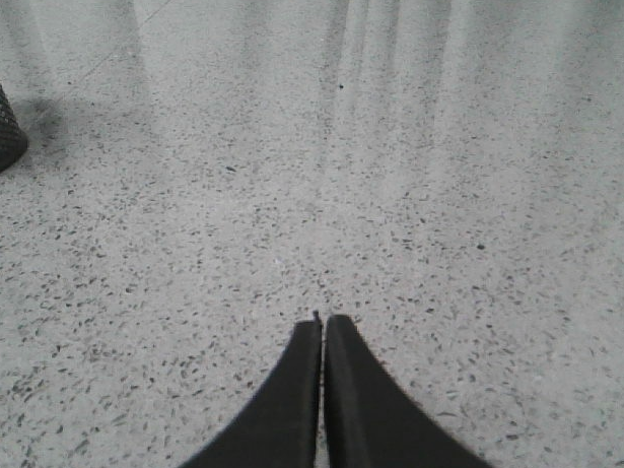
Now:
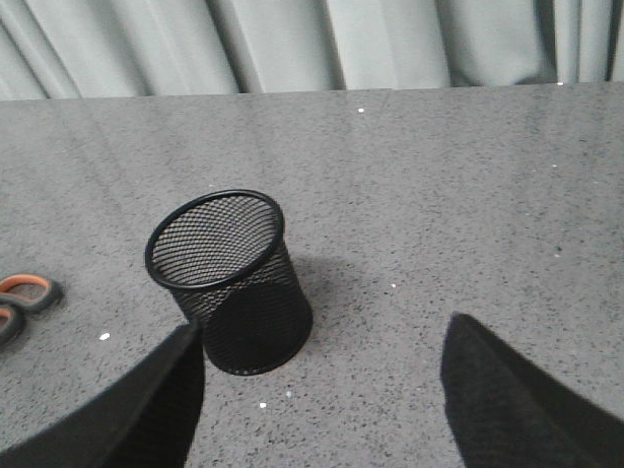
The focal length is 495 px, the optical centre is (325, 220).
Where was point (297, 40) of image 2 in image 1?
out of view
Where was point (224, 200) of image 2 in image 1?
out of view
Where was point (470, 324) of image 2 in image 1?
on the gripper
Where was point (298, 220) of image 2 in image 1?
[37, 73]
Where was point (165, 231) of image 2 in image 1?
out of view
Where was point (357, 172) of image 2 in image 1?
[126, 39]
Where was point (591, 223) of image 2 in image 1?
[372, 70]
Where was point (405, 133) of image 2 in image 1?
[189, 15]
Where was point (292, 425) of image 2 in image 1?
out of view
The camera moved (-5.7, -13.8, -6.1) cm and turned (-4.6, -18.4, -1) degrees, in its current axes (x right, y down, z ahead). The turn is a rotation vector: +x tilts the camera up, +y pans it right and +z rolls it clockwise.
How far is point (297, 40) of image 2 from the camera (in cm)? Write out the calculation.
Match in image 1: out of view, so can't triangulate
Estimated depth ≈ 60.9 cm
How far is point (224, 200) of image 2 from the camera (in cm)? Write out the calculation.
Match in image 1: out of view, so can't triangulate
Estimated depth ≈ 34.3 cm
